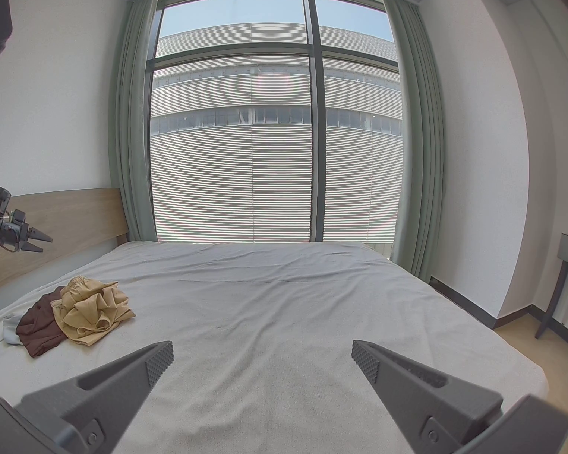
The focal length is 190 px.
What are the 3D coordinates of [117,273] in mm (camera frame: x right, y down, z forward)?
(-861, 225, 763)

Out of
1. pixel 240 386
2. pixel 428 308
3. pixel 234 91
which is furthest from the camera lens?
pixel 234 91

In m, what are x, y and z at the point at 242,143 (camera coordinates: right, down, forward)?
(-0.321, -0.681, 1.488)

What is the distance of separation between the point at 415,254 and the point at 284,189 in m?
1.257

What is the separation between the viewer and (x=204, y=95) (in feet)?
4.548

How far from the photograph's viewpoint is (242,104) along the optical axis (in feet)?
4.715

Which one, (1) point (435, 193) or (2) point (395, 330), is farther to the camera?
(1) point (435, 193)

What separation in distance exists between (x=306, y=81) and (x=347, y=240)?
1401 mm

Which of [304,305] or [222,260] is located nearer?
[304,305]

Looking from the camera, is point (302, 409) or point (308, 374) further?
point (308, 374)

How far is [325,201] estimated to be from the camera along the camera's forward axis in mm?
1500

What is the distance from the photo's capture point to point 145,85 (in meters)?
1.223

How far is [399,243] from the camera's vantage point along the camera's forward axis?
4.927 ft

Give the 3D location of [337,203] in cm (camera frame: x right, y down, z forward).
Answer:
(42.6, -18.9, 152.9)

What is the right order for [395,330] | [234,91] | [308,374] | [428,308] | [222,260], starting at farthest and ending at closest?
[234,91] → [222,260] → [428,308] → [395,330] → [308,374]

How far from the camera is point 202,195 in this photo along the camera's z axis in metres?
1.506

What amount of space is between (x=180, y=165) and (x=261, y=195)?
2.397ft

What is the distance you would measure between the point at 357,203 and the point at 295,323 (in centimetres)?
125.1

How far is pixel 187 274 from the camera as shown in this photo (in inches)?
33.00

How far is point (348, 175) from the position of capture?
150.8 centimetres

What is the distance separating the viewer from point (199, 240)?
5.110 feet

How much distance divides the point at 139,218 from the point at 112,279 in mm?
805

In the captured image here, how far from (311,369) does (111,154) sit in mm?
1954
